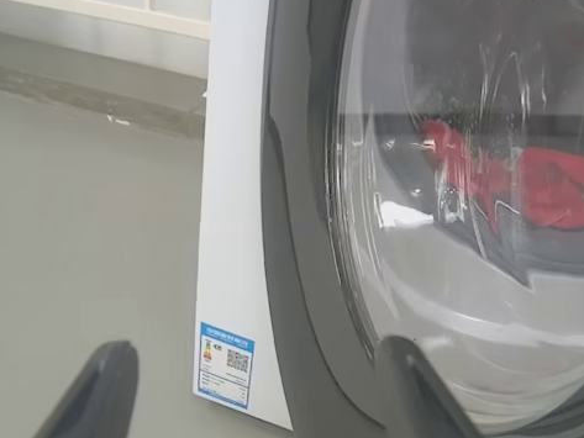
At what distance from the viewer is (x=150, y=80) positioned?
1.379m

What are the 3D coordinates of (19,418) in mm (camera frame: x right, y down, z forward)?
(-322, 237, 677)

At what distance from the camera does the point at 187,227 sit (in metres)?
1.067

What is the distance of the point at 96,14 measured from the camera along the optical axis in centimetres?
132.9

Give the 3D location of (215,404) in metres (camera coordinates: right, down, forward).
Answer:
(-0.095, 0.232, 0.733)

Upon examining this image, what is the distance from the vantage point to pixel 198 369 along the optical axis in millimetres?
687

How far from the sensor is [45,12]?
4.730 ft

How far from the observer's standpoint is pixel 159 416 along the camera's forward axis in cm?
70.6

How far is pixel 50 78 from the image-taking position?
4.458 feet

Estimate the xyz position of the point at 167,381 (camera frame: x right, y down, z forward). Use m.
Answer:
(-0.159, 0.210, 0.752)

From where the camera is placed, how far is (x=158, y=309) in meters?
0.872

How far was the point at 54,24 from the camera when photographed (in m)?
1.443
